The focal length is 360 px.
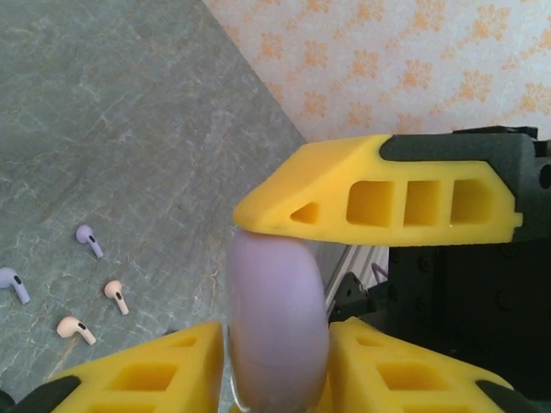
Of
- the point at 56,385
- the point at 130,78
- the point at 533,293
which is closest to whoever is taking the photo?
the point at 56,385

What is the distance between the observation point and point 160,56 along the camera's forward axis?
52.0cm

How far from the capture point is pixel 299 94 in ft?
2.399

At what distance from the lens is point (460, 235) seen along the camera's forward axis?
0.278ft

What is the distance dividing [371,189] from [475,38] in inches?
24.62

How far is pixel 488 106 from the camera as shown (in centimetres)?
60.8

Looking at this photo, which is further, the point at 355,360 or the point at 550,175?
the point at 550,175

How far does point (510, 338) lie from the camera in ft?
0.354

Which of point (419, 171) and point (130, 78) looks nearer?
point (419, 171)

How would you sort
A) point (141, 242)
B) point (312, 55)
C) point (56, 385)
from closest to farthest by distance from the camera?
point (56, 385) → point (141, 242) → point (312, 55)

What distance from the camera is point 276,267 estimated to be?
74 mm

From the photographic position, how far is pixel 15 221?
0.986 feet

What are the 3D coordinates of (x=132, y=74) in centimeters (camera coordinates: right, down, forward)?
(-18.7, -17.1, 46.5)

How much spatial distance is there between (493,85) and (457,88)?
5.3cm

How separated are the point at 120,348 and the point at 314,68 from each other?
58.3cm

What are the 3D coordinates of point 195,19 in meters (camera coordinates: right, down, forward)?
(-0.140, -0.326, 0.624)

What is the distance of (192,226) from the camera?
428 millimetres

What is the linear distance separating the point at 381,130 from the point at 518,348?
634 mm

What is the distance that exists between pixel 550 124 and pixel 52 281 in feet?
2.373

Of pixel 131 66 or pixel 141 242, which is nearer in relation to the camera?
pixel 141 242

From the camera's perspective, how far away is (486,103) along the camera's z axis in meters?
0.607

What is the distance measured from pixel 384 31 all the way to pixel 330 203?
25.15 inches

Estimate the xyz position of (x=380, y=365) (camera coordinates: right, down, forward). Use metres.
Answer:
(0.019, 0.029, 0.067)
